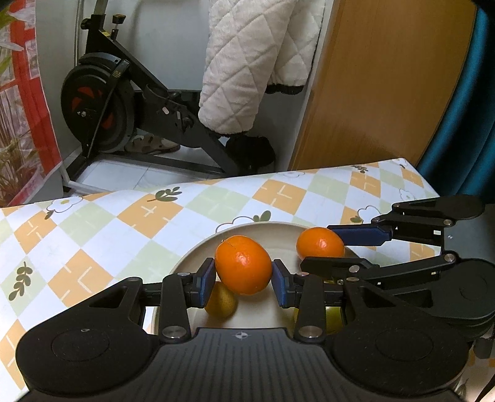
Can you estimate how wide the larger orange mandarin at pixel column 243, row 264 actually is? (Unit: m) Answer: 0.035 meters
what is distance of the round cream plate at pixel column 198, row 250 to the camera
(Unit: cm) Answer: 18.6 centimeters
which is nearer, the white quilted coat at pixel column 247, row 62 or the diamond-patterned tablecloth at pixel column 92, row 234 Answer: the diamond-patterned tablecloth
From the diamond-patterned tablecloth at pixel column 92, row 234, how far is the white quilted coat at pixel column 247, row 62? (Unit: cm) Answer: 48.4 centimeters
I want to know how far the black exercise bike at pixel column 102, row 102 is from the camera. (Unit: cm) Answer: 76.0 centimeters
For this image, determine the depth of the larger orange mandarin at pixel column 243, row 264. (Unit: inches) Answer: 5.4 inches
